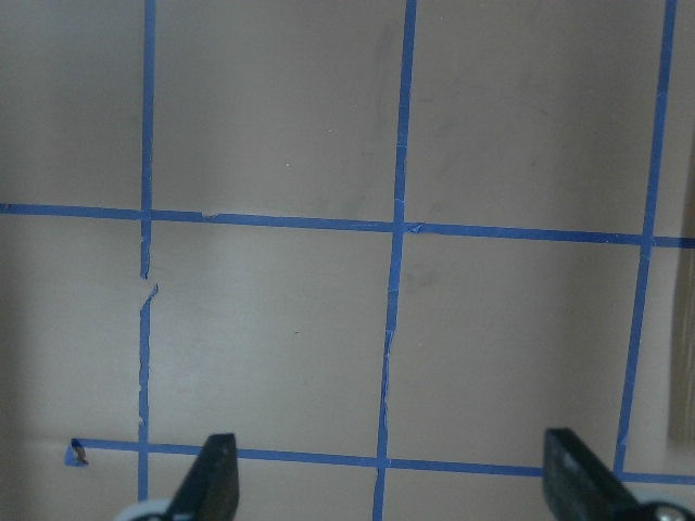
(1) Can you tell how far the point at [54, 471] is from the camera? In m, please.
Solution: 0.523 m.
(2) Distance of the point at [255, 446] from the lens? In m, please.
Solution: 0.514 m.
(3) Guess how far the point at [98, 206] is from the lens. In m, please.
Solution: 0.491 m.
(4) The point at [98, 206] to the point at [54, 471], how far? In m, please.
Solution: 0.283 m.
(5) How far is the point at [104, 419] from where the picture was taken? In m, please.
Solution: 0.515 m.
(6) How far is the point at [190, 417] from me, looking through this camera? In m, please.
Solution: 0.512 m.
